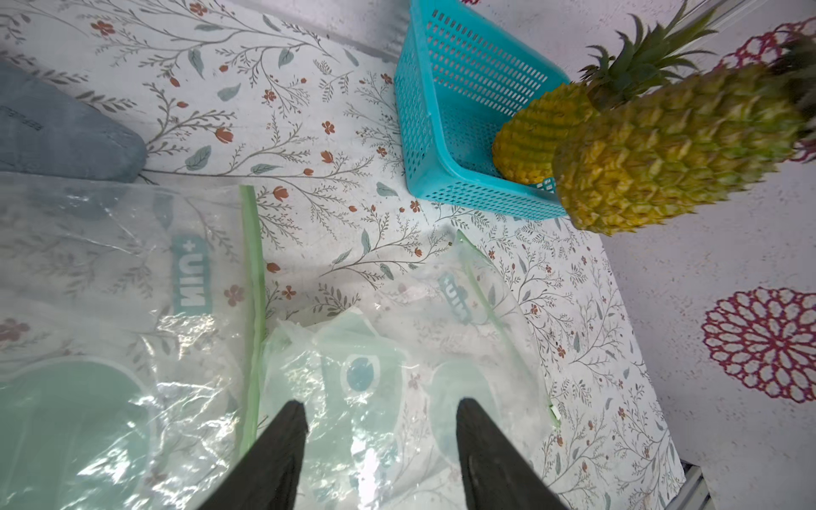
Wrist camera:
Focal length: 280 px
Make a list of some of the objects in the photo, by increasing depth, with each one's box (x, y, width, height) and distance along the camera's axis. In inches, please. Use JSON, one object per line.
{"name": "clear plastic zip bag", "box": [0, 174, 265, 336], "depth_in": 8.2}
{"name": "turquoise plastic basket", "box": [395, 0, 173, 220], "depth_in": 17.9}

